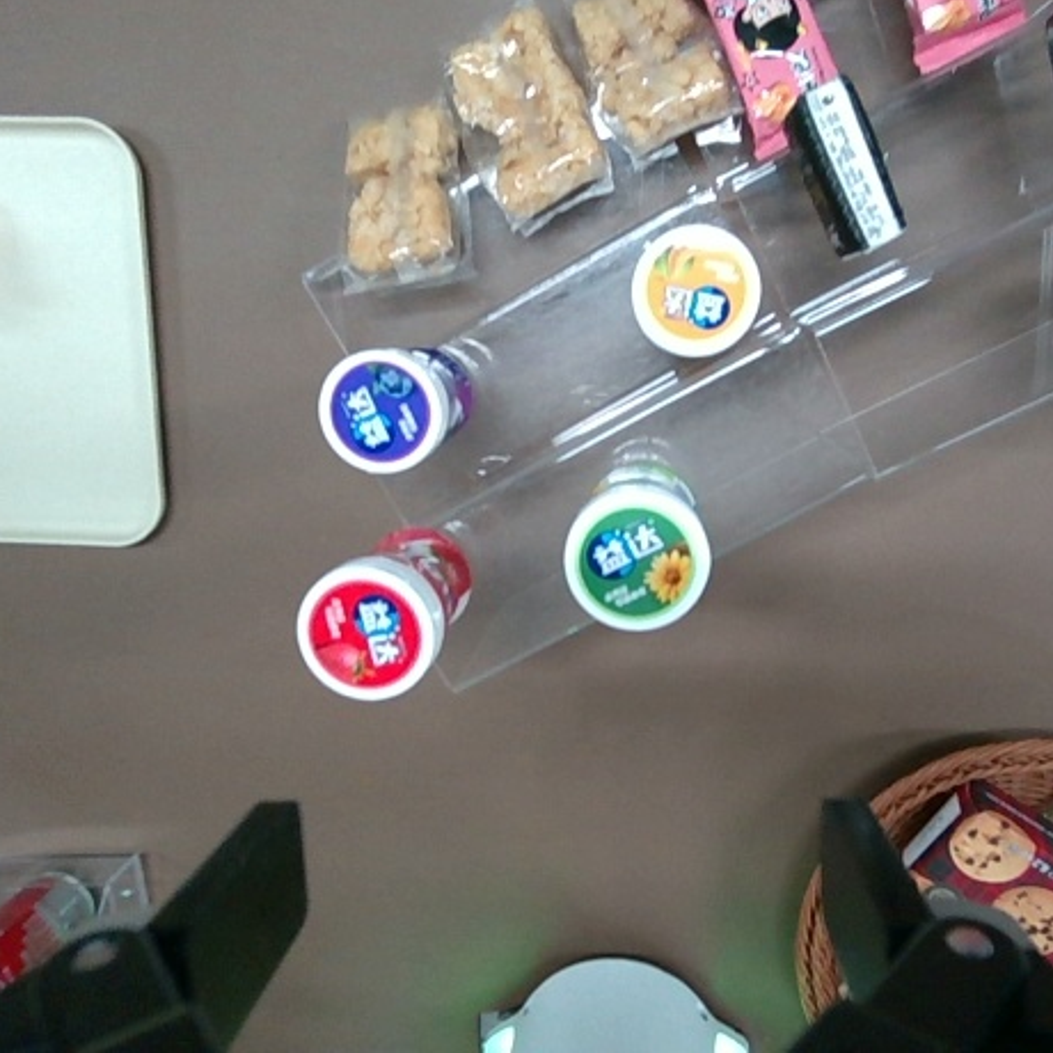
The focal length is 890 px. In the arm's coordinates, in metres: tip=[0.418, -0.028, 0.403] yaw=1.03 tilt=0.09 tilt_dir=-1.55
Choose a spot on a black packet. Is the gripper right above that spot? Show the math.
Black packet: pixel (832, 131)
Where the gripper would land: (637, 563)
Offset right in the picture ≈ 0.082 m
Offset up in the picture ≈ 0.172 m
Picture right, in the arm's axes = (cos(yaw), sin(yaw)) = (cos(1.03), sin(1.03)) = (0.515, 0.857)
Picture up, in the arm's axes = (-sin(yaw), cos(yaw)) = (-0.857, 0.515)
Move = offset right × picture right + offset up × picture up = 0.082 × (0.515, 0.857) + 0.172 × (-0.857, 0.515) = (-0.105, 0.159) m
Goal = tip + move = (0.418, -0.028) + (-0.105, 0.159) = (0.313, 0.131) m
Length of the move = √((-0.105)² + 0.159²) = 0.191 m
Lined up (within 0.02 m)? 0.191 ≥ 0.02, so no
